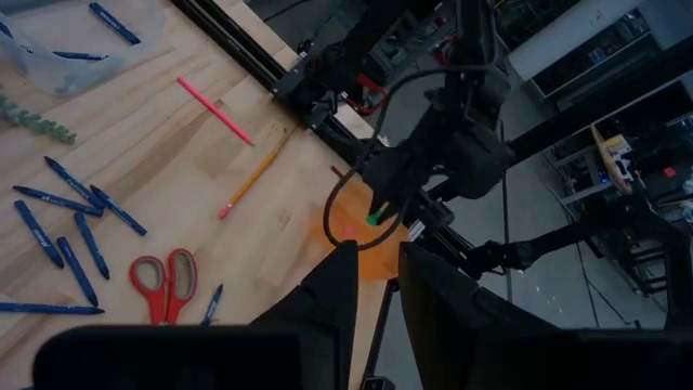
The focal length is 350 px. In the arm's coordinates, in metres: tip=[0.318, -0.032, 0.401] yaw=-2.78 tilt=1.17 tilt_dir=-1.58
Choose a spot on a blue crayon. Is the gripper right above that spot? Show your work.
Blue crayon: at (44, 242)
Going straight down, the gripper lands: below the image
Offset right in the image ~ -0.111 m
Offset up in the image ~ 0.148 m
Image right, in the arm's axes = (cos(yaw), sin(yaw)) = (cos(-2.78), sin(-2.78)) = (-0.935, -0.354)
Image up, in the arm's axes = (-sin(yaw), cos(yaw)) = (0.354, -0.935)
Move = offset right * image right + offset up * image up = -0.111 * (-0.935, -0.354) + 0.148 * (0.354, -0.935) = (0.156, -0.099) m
Target = tip + move = (0.318, -0.032) + (0.156, -0.099) = (0.474, -0.131) m
Length of the move = sqrt(0.156**2 + (-0.099)**2) = 0.185 m
Lined up (within 0.02 m)? 0.185 >= 0.02, so no
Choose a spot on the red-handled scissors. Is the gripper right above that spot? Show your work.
Red-handled scissors: at (181, 281)
Going straight down, the gripper lands: below the image
Offset right in the image ~ 0.040 m
Offset up in the image ~ 0.152 m
Image right, in the arm's axes = (cos(yaw), sin(yaw)) = (cos(-2.78), sin(-2.78)) = (-0.935, -0.354)
Image up, in the arm's axes = (-sin(yaw), cos(yaw)) = (0.354, -0.935)
Move = offset right * image right + offset up * image up = 0.040 * (-0.935, -0.354) + 0.152 * (0.354, -0.935) = (0.016, -0.156) m
Target = tip + move = (0.318, -0.032) + (0.016, -0.156) = (0.334, -0.188) m
Length of the move = sqrt(0.016**2 + (-0.156)**2) = 0.157 m
Lined up (within 0.02 m)? 0.157 >= 0.02, so no
